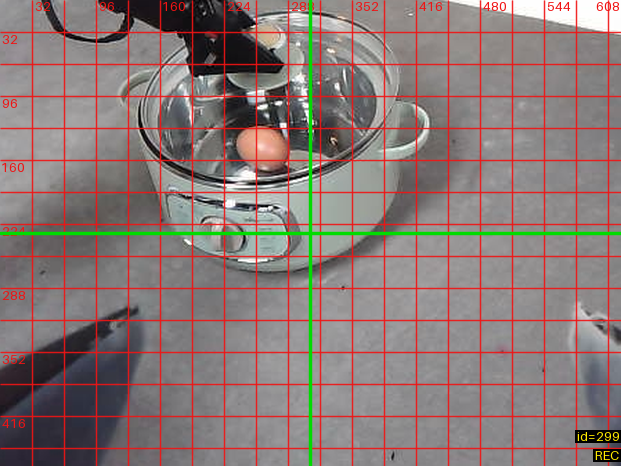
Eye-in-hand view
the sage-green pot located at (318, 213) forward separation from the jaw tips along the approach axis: 382 mm
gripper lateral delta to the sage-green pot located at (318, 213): 44 mm to the left
